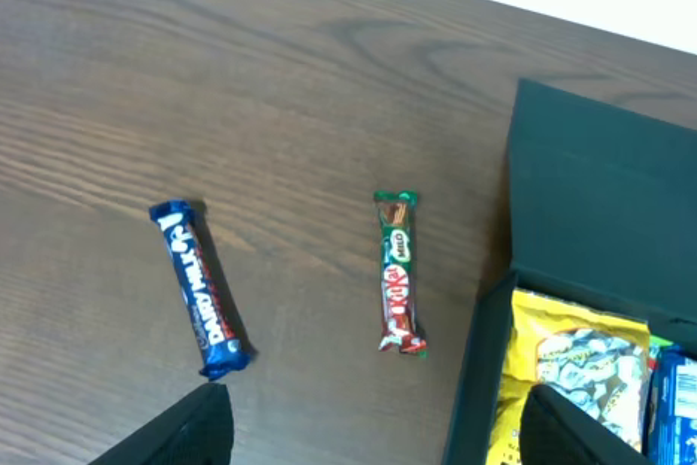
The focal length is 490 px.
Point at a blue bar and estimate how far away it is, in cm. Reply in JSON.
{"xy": [201, 286], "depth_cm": 35.4}
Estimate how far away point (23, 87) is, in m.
0.430
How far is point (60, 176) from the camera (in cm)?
40.3
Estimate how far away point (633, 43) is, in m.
0.530
